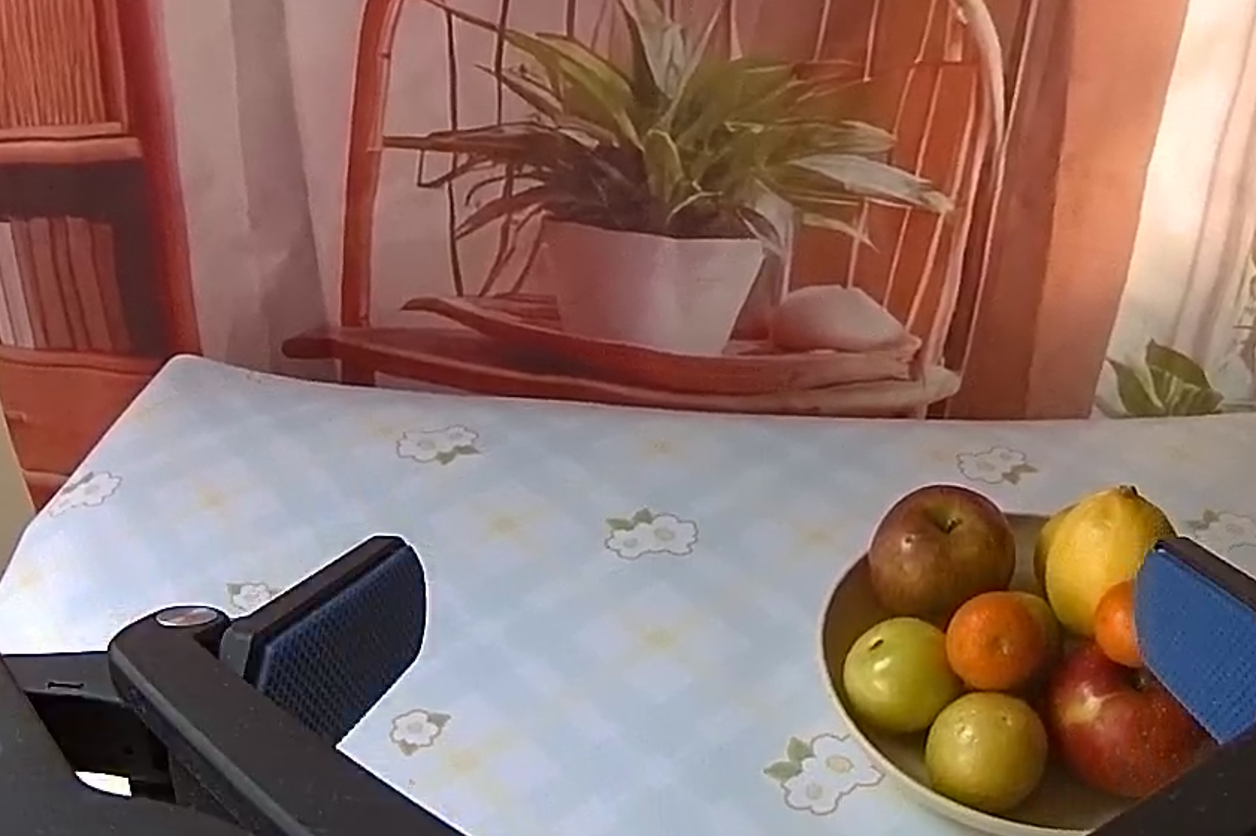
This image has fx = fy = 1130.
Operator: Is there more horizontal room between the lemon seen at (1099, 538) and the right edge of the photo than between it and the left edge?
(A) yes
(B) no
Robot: B
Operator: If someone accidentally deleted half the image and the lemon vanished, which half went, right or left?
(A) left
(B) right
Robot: B
